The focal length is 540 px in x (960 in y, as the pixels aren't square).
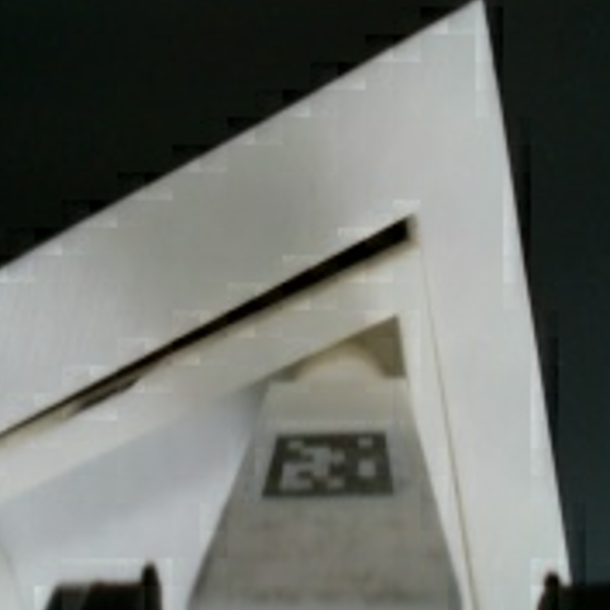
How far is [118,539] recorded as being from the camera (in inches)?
5.93

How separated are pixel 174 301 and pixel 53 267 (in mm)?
27

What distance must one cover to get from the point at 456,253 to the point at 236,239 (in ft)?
0.156

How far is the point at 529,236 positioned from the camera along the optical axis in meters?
0.139

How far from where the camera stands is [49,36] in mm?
148

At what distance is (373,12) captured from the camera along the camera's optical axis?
0.458 feet

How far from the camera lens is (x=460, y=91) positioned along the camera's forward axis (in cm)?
11.3

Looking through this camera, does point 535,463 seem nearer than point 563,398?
Yes

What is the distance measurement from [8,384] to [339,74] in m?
0.089

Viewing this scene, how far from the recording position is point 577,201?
13.8 cm

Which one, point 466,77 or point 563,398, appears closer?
point 466,77

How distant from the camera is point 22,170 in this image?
150 mm

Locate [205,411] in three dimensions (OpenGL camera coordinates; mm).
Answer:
(-27, -16, -146)

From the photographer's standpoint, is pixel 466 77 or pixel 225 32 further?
pixel 225 32

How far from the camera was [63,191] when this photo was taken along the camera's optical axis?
0.491 feet

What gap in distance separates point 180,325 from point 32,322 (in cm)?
3.4

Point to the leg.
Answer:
[332,504]

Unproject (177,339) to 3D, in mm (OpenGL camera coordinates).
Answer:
(-29, -4, -124)
